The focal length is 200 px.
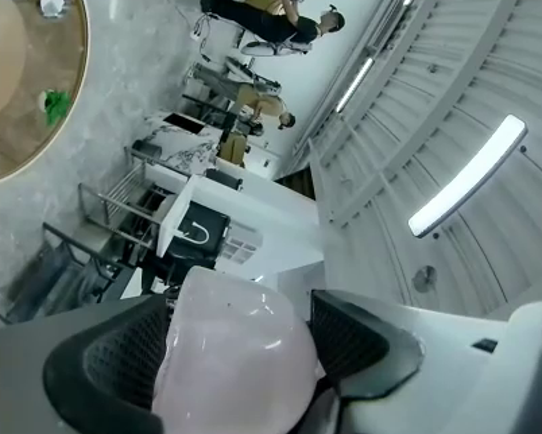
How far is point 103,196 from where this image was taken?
1233mm

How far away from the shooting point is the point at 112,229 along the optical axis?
1499mm

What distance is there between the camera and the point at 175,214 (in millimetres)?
1664

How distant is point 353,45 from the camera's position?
146.15 inches

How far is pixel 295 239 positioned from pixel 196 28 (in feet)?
9.613

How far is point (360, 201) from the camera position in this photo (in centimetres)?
277.1

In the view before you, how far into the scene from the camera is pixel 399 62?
2.776m

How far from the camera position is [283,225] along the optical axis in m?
2.590

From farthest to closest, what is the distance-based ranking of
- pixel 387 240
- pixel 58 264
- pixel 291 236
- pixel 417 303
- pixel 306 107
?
pixel 306 107 → pixel 291 236 → pixel 387 240 → pixel 417 303 → pixel 58 264

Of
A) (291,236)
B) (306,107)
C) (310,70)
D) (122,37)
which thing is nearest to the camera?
(122,37)

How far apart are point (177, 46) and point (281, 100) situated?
4.976ft

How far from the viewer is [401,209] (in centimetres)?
198.8

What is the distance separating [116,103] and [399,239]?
2.988 meters

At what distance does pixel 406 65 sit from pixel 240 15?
9.312 ft

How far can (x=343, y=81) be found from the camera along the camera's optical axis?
4187 mm

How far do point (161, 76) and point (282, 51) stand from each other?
58.14 inches

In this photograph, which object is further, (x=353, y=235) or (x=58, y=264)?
(x=353, y=235)

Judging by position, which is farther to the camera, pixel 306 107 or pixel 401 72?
pixel 306 107

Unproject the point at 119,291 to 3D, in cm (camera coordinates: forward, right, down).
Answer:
(99.8, -88.6, 47.5)

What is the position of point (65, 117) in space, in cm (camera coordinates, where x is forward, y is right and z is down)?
(43.2, -68.7, -32.5)

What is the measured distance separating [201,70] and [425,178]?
10.098 feet

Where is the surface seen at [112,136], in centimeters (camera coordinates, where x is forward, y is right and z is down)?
(133.7, -133.6, -67.0)

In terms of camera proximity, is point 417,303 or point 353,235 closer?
point 417,303
